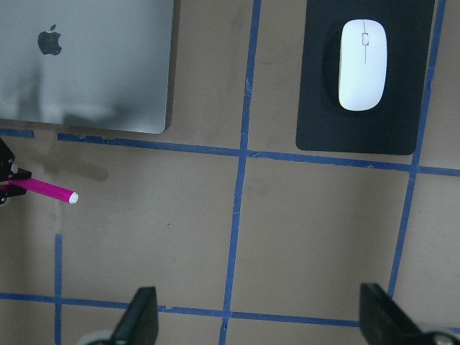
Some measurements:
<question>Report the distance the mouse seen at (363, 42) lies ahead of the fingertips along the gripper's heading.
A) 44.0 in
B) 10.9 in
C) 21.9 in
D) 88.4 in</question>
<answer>B) 10.9 in</answer>
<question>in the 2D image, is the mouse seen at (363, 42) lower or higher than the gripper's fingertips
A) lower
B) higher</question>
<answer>B) higher</answer>
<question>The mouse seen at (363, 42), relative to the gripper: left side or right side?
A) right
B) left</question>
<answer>A) right</answer>
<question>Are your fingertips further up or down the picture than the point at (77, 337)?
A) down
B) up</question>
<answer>B) up</answer>
